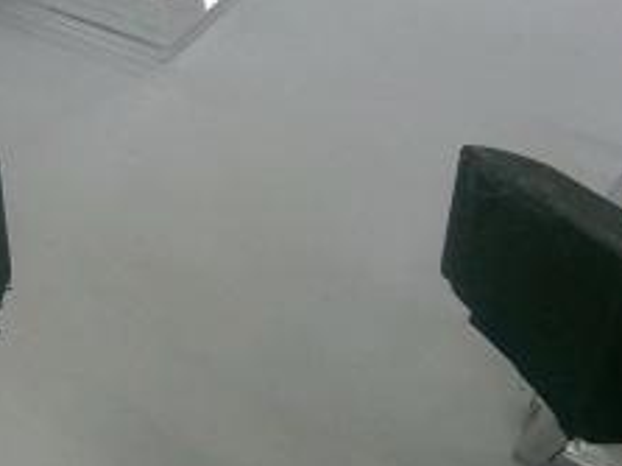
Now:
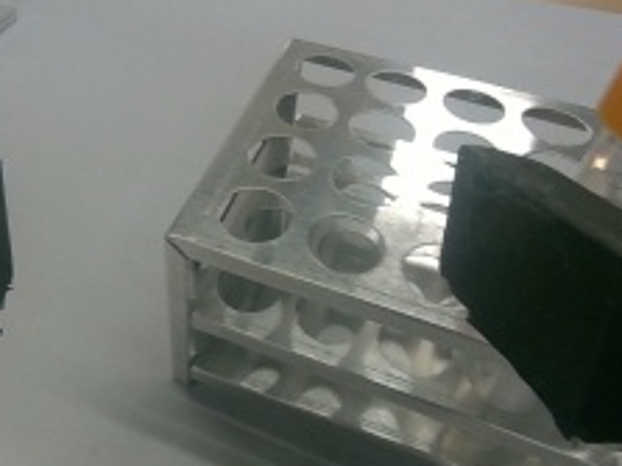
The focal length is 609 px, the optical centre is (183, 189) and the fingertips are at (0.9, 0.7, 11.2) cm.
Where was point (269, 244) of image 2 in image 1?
out of view
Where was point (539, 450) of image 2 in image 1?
out of view
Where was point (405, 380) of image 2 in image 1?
out of view
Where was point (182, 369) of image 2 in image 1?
[532, 447]
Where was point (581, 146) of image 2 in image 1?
out of view
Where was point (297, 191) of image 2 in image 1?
out of view
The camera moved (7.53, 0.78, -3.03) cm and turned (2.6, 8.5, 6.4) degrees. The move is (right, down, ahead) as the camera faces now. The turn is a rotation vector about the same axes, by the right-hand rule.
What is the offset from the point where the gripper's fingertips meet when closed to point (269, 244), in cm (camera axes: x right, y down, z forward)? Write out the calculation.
In image 1: out of view, so can't triangulate
Depth by eye ≈ 14.7 cm
Right of the camera = (x - centre x) · depth / focal length = (269 - 183) · 14.7 / 609 = 2.1 cm
Down from the camera = (y - centre y) · depth / focal length = (244 - 189) · 14.7 / 609 = 1.3 cm
Offset = (right, down, depth) - fingertips = (2.1, 1.3, 14.7) - (0.9, 0.7, 11.2) = (1.2, 0.6, 3.5) cm
Between the fingers? no
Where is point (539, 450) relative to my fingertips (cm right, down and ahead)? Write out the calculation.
In image 1: out of view, so can't triangulate
Depth by eye ≈ 14.2 cm
Right of the camera ≈ 8.4 cm
Down from the camera ≈ 6.2 cm
Offset = (right, down, depth) - fingertips = (8.4, 6.2, 14.2) - (0.9, 0.7, 11.2) = (7.5, 5.5, 3.0) cm
Between the fingers? no
